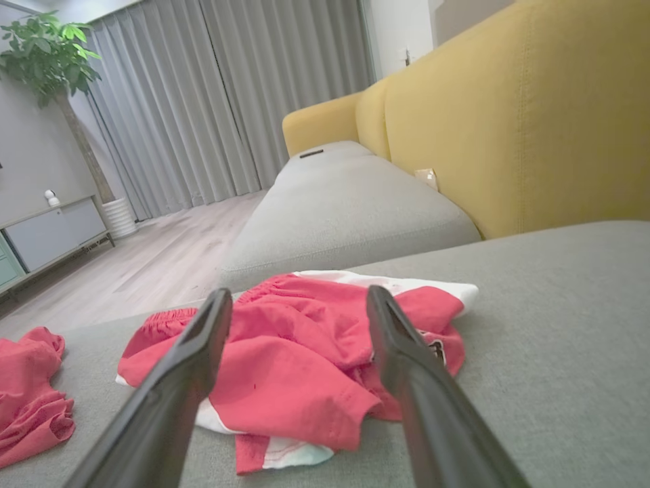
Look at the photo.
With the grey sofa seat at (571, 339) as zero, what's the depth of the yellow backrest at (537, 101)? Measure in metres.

~0.28m

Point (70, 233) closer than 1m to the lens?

No

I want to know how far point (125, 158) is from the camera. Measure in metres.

~3.72m

